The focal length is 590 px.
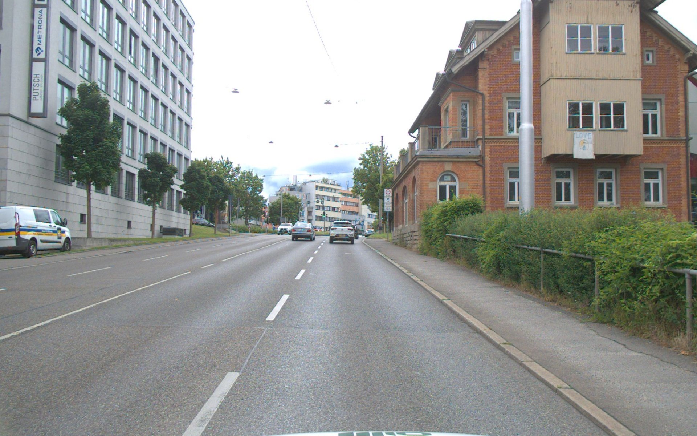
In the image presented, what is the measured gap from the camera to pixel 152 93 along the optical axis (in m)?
49.3

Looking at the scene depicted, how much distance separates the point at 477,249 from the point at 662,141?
17288 millimetres

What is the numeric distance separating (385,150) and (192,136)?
1056 inches

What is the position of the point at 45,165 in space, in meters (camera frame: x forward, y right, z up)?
(31.47, -16.58, 2.49)

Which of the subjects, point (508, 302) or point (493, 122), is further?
point (493, 122)

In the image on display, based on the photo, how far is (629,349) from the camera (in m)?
6.95

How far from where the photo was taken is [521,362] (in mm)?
6494

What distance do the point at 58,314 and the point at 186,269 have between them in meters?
8.35

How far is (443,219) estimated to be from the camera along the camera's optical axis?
22.3 meters

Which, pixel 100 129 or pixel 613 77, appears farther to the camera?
pixel 100 129

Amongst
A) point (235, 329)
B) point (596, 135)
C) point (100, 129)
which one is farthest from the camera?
point (100, 129)

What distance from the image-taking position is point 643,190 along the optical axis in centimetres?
2894

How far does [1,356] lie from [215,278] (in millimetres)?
8397

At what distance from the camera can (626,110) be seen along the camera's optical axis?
27.8 metres

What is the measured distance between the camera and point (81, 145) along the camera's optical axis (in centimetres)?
3133

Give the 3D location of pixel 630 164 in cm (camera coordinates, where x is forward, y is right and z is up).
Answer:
(2905, 1367, 235)

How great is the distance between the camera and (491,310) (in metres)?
9.88

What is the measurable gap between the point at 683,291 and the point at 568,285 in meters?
3.78

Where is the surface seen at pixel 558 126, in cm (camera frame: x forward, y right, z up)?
(2765, 964, 396)

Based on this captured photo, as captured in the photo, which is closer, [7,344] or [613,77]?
[7,344]

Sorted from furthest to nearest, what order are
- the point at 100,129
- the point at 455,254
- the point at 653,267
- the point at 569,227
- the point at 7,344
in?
the point at 100,129, the point at 455,254, the point at 569,227, the point at 653,267, the point at 7,344

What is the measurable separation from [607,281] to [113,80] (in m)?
39.3

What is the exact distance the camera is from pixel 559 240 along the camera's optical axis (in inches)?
429
